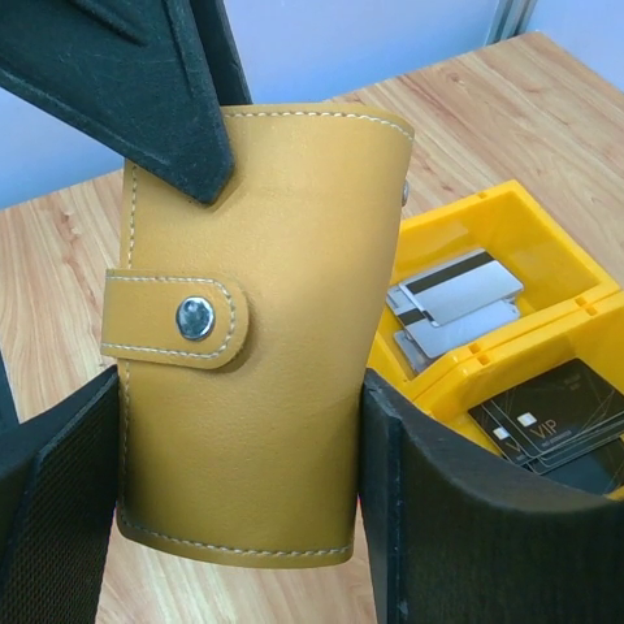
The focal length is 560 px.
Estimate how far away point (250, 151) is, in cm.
12.7
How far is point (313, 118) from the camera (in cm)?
12.6
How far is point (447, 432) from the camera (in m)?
0.100
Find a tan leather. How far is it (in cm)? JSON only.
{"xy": [241, 416], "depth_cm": 11.8}
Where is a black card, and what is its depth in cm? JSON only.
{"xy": [567, 402], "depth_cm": 40.5}
